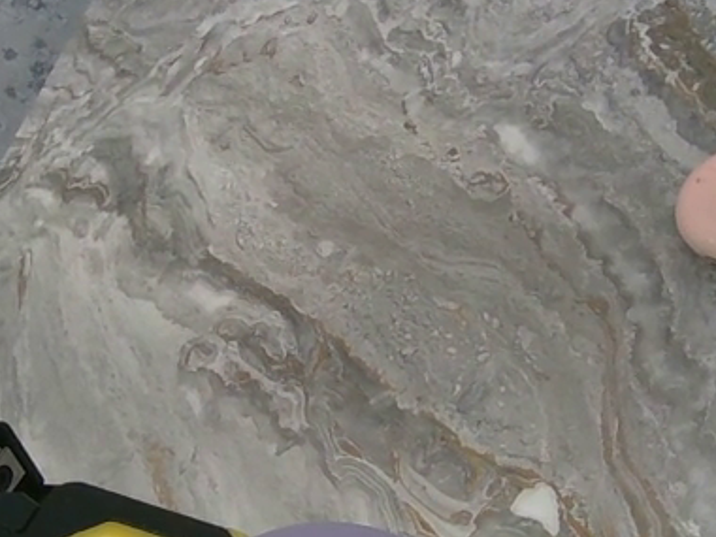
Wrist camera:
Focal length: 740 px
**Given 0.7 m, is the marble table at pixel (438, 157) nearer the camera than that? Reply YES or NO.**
YES

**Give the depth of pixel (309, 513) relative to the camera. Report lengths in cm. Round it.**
35 cm

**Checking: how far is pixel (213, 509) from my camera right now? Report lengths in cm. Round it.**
38 cm

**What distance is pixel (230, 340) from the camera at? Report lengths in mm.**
420 mm

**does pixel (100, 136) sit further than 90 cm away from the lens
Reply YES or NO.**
NO

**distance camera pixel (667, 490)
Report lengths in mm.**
291 mm

